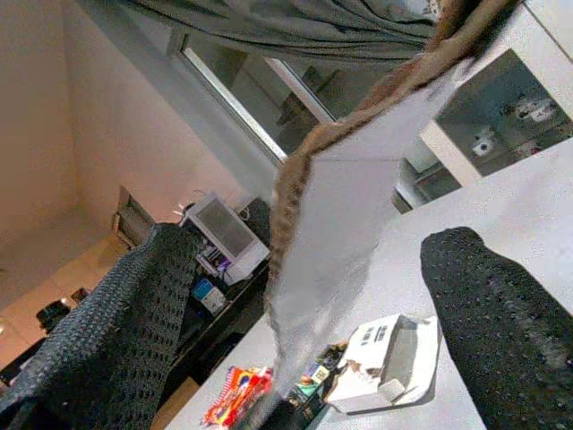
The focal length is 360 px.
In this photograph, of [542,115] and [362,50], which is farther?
[362,50]

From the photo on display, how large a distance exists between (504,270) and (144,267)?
74 mm

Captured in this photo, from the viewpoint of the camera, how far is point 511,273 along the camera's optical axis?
72mm

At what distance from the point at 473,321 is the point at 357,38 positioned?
138.1cm

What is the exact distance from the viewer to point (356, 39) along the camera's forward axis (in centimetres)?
128.3

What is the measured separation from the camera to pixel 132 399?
0.204ft

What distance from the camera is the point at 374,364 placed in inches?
13.97

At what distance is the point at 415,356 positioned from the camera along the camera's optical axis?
35.9cm

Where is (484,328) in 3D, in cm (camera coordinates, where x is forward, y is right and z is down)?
(7.1, 3.9, 2.3)

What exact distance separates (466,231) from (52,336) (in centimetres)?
9.7

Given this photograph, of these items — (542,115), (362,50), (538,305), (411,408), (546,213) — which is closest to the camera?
(538,305)

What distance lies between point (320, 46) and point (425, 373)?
1.291 meters

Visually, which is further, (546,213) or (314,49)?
(314,49)

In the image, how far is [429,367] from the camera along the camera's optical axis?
33.3 cm

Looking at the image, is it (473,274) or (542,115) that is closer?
(473,274)

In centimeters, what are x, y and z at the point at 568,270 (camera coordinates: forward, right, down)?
(31.0, 24.3, 5.0)

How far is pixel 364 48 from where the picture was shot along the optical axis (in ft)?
4.244

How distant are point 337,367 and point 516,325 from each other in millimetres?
408

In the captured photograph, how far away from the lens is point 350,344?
41.0 centimetres

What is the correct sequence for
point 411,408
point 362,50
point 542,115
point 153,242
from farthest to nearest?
point 362,50 → point 542,115 → point 411,408 → point 153,242

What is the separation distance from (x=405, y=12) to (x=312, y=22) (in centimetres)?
32.7

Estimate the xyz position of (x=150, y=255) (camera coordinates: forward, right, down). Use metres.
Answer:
(0.080, -0.030, 0.010)

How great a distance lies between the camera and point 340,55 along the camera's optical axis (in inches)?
53.13
